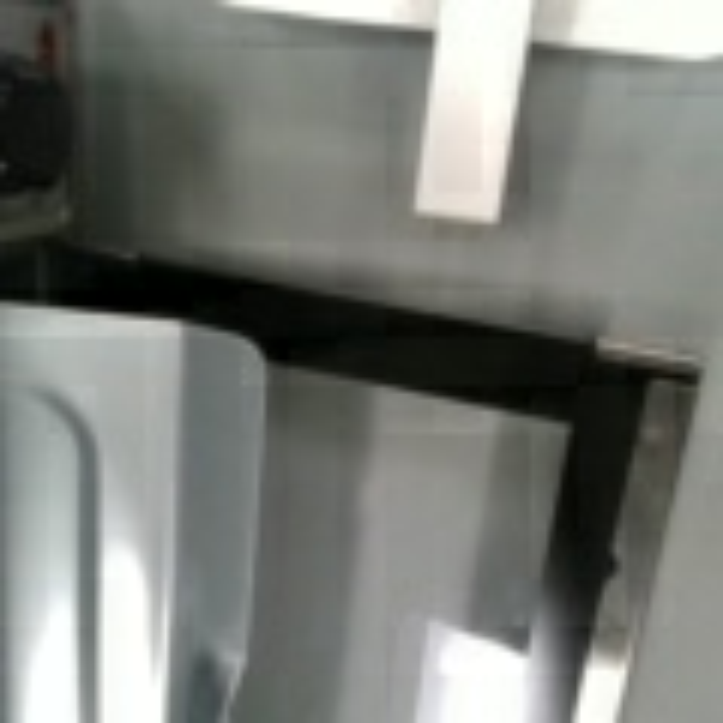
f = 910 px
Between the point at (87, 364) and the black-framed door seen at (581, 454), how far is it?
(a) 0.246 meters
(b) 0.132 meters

b

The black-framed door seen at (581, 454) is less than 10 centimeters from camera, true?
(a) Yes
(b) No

b

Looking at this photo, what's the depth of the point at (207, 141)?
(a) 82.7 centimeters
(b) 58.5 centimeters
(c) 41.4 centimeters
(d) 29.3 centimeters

d

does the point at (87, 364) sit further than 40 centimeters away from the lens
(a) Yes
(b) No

b

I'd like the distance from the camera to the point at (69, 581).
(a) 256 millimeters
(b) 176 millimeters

a

